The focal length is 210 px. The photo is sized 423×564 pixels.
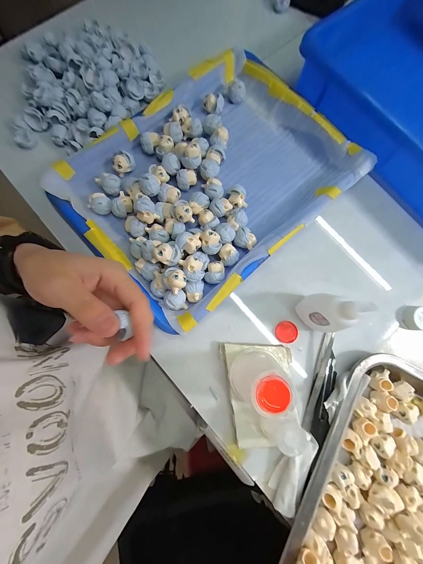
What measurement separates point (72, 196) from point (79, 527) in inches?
14.14

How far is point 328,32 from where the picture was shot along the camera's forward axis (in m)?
0.266

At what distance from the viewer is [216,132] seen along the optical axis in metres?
0.267

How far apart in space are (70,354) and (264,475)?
24.2 cm

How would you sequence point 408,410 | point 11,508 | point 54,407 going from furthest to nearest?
point 408,410, point 54,407, point 11,508

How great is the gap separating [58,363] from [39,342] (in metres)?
0.026

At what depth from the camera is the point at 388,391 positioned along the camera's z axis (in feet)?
0.747

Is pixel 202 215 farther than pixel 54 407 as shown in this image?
Yes

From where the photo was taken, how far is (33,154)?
0.282 metres

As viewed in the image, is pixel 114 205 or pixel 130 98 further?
pixel 130 98

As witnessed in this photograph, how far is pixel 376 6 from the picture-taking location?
28.3cm

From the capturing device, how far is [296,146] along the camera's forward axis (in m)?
0.294

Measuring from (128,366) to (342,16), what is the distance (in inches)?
21.16

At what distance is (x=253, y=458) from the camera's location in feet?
0.735

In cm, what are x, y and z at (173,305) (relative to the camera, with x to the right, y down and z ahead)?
(-4.1, 2.6, 22.7)

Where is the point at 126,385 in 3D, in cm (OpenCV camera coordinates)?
(-12.0, 14.5, 29.4)

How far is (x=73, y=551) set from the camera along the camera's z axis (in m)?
0.201

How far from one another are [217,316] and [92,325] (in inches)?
5.53

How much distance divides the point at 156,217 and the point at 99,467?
29.9 cm

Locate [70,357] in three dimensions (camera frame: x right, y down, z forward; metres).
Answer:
(-0.146, 0.078, 0.217)

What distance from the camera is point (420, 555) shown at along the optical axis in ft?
0.638

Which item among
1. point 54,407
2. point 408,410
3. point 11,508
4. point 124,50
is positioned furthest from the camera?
point 124,50
